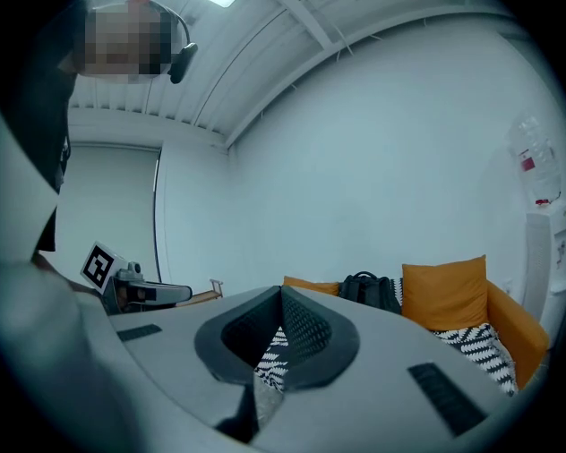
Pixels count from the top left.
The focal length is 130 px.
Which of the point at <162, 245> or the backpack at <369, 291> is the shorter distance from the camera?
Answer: the backpack at <369, 291>
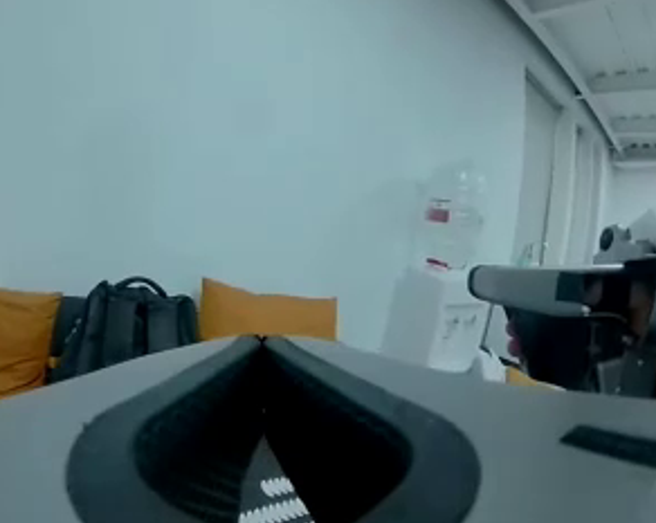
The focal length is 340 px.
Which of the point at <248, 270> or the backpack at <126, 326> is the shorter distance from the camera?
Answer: the backpack at <126, 326>
